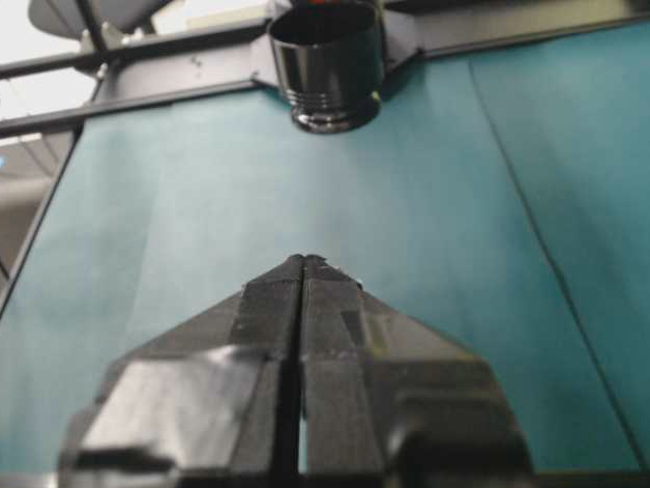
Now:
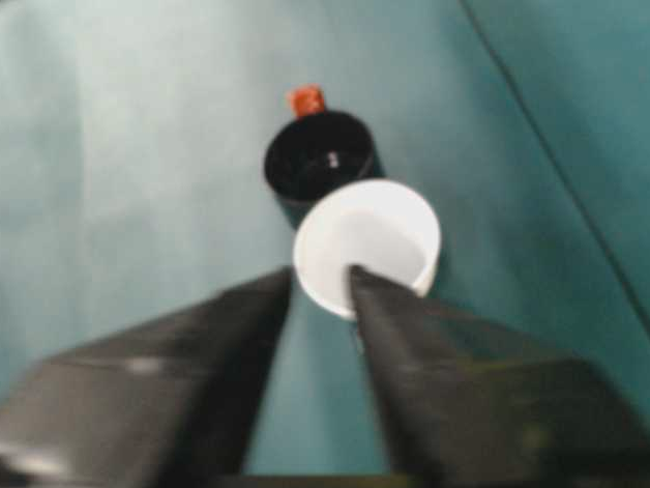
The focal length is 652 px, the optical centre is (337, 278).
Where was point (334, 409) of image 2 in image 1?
out of view
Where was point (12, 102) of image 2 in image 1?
[88, 209]
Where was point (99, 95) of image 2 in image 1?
[170, 220]
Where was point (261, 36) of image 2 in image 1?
[331, 199]
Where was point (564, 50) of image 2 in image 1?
[615, 265]
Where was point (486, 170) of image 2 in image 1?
[529, 361]
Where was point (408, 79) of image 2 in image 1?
[463, 263]
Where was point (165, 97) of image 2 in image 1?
[230, 234]
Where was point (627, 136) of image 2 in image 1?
out of view
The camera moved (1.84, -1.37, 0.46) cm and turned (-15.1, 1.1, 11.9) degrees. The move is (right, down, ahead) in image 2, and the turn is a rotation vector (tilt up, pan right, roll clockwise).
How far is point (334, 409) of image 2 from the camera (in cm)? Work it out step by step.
Same point in image 1: out of view, so can't triangulate
Depth by eye ≈ 37.6 cm
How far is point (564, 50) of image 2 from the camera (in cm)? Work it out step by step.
Same point in image 1: (615, 265)
Lens distortion: small
With the camera's turn undone = (615, 265) rotated by (15.1, -1.1, -11.9) degrees = (587, 30)
Parallax in x = 587 − 564 = 23 px
Pixels from centre = 587 − 337 = 250 px
Depth = (focal length × move right − pixels from centre × move ahead) ÷ parallax = (652 × 1.84 − 250 × 0.46) ÷ 23 = (1199.68 − 115) ÷ 23 = 1084.68 ÷ 23 = 47.2 cm
